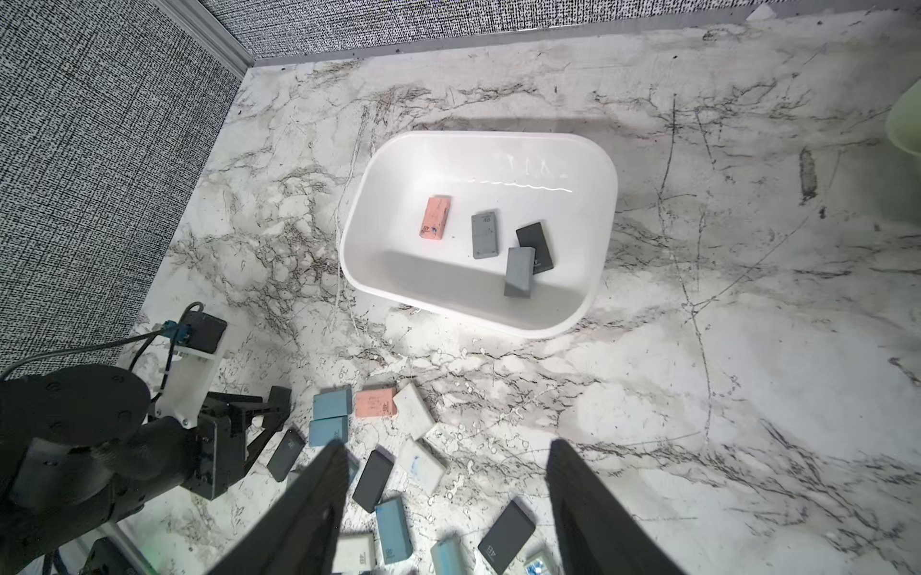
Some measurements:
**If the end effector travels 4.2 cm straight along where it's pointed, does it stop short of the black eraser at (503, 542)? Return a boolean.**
true

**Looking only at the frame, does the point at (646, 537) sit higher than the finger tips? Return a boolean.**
false

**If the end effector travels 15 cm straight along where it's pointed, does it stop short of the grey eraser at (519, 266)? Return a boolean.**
true

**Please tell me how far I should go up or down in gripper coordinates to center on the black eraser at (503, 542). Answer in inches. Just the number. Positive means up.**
-8.1

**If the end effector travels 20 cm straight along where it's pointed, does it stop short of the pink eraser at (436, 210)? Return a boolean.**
true

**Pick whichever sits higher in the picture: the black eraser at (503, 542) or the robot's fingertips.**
the robot's fingertips

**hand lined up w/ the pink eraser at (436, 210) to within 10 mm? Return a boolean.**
false

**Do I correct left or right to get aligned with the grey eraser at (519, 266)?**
right

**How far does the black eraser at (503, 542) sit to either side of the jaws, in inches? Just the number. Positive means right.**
1.7

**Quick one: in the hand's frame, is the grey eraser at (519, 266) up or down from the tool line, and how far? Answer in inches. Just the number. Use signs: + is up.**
-1.6

